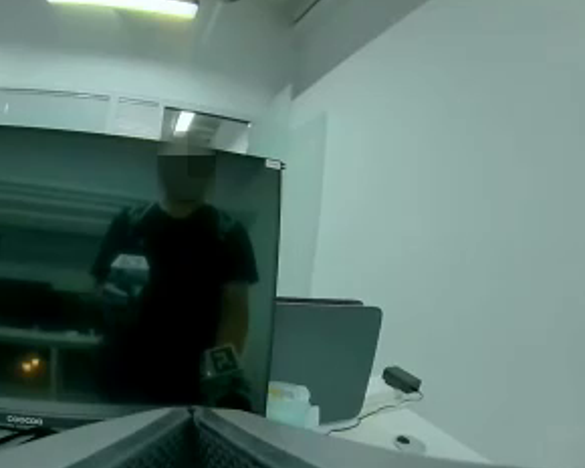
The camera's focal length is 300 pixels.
Q: Estimate the real-world distance between the spot at column 269, row 362 and the spot at column 331, row 333. Answer in a sentence.
A: A string stretched from the spot at column 269, row 362 to the spot at column 331, row 333 would measure 18.2 cm.
Q: Which one is farther, camera-wise: the spot at column 402, row 188 or the spot at column 333, row 372? Answer in a sentence.
A: Of the two, the spot at column 402, row 188 and the spot at column 333, row 372, the farther is the spot at column 402, row 188.
Q: Which would the camera see as farther away: the spot at column 269, row 362 or the spot at column 188, row 109? Answer in a sentence.
A: Of the pair the spot at column 269, row 362 and the spot at column 188, row 109, the one farther out is the spot at column 188, row 109.
Q: Tell me the distance between the camera and the spot at column 271, row 291. Answer in a sentence.
A: From where the picture was taken, the spot at column 271, row 291 is about 41.5 cm away.
Q: From where this photo was taken, how far away is the spot at column 9, row 414? Answer in a sentence.
A: In this image, the depth of the spot at column 9, row 414 is roughly 22.8 cm.
